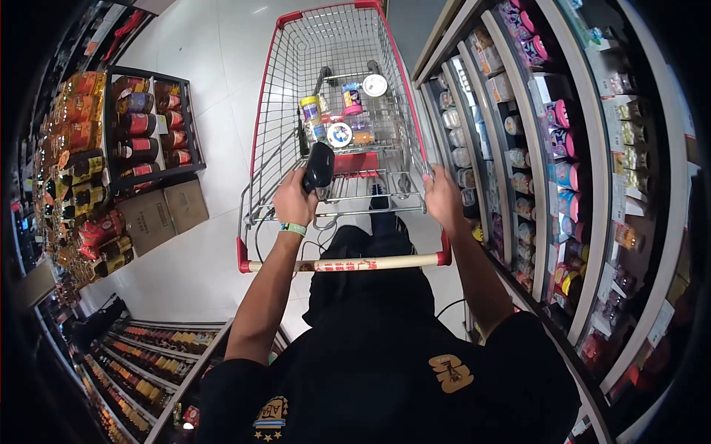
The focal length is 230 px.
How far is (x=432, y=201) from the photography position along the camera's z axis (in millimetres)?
453

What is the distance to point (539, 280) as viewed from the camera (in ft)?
1.761

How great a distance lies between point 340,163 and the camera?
0.729 m

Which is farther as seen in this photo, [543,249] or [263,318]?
[543,249]

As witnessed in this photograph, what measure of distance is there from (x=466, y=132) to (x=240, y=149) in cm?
133.7

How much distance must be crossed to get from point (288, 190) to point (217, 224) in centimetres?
138.9

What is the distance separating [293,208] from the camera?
0.443m

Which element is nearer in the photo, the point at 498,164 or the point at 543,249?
the point at 543,249

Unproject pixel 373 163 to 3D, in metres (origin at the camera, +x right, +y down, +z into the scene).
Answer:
(0.041, -0.192, 0.688)

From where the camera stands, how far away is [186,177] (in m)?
1.253

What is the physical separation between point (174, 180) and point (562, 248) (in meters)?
1.972

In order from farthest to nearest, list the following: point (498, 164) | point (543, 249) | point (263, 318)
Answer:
point (498, 164) → point (543, 249) → point (263, 318)

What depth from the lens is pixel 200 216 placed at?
1.370 m

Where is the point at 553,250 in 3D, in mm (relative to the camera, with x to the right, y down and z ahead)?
(553, 70, 477)

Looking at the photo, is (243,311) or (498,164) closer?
(243,311)

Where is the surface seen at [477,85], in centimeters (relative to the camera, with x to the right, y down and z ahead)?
(38.9, -46.5, 57.8)

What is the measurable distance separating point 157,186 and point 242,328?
1.326 metres

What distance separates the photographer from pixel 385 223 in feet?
3.125

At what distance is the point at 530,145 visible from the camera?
438 mm

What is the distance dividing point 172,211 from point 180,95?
0.927 meters

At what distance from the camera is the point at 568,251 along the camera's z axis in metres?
0.488

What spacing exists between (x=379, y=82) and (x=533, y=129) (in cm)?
59.1

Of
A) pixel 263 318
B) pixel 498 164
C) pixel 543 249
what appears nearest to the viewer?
pixel 263 318
